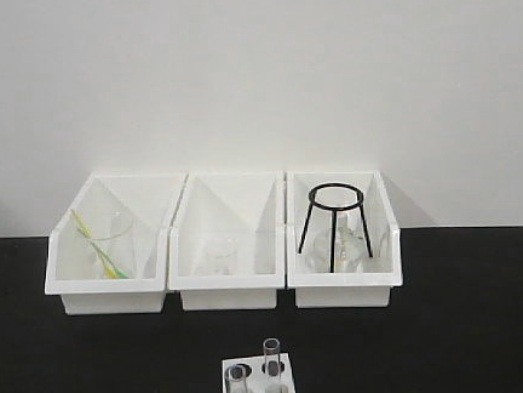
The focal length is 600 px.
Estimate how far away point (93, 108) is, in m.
0.928
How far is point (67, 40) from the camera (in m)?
0.890
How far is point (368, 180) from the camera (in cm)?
97.3
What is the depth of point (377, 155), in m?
0.973
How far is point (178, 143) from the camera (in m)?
0.950
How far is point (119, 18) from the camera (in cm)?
87.4
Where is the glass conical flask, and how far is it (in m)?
(349, 256), 0.916 m
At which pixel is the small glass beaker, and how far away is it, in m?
(222, 252), 0.946 m
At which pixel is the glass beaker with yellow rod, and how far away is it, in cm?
(110, 238), 98.1 cm
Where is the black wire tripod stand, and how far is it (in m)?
(358, 204), 0.987 m
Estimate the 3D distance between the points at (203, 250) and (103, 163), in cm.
21.5
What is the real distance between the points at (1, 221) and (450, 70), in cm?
77.7
